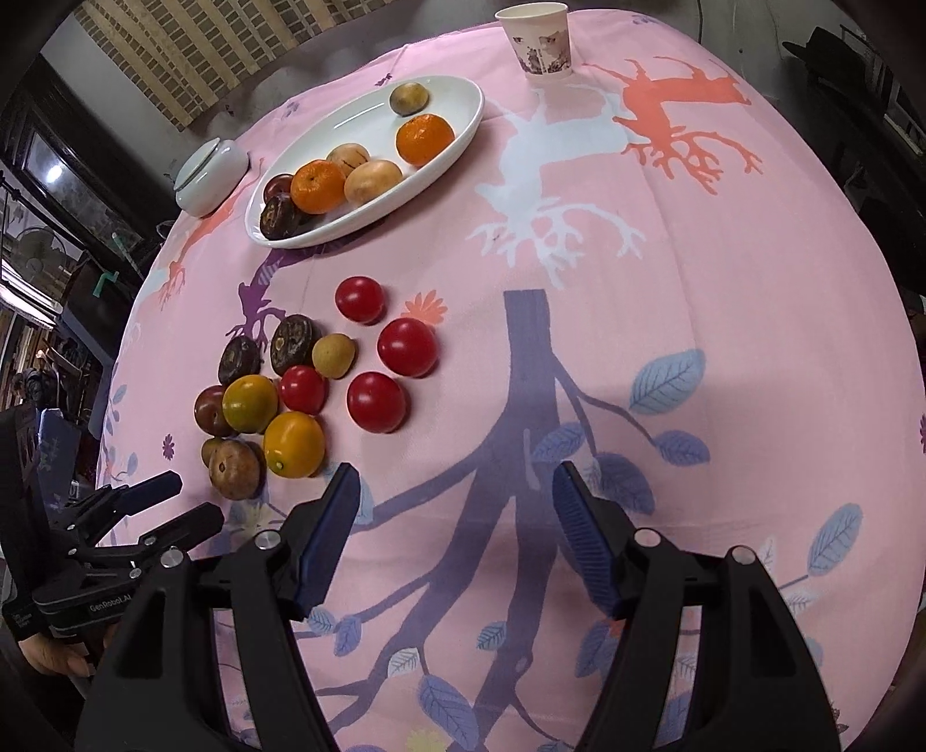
How far apart are the white jar at <217, 165> and the cherry tomato at <377, 405> in real space, point to point?
A. 34 cm
B. 16 cm
C. 24 cm
D. 50 cm
Answer: D
open gripper how much for the cherry tomato at <377, 405>?
A. 11 cm
B. 6 cm
C. 2 cm
D. 3 cm
Answer: D
Can you tell me which is farther away, the white jar at <217, 165> or the cherry tomato at <377, 405>?
A. the cherry tomato
B. the white jar
Answer: B
